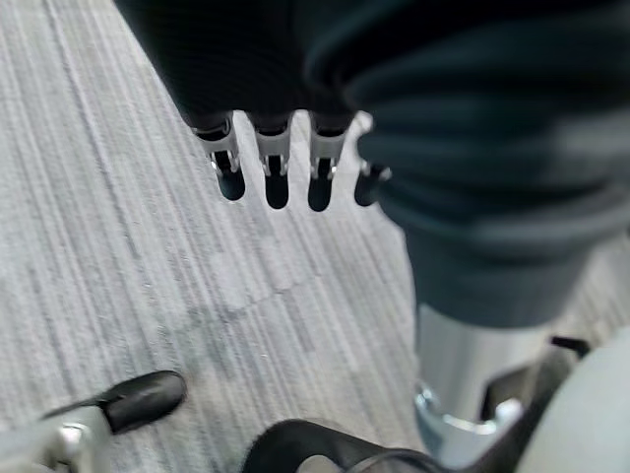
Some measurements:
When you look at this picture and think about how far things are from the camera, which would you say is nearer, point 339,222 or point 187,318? point 187,318
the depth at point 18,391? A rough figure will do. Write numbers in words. thirty-nine centimetres
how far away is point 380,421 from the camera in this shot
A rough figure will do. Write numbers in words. fifty-five centimetres
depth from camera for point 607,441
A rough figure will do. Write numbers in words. forty-three centimetres
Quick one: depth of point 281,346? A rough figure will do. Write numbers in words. fifty-two centimetres
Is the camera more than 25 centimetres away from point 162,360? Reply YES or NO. YES
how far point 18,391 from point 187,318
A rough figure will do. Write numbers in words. twenty-one centimetres
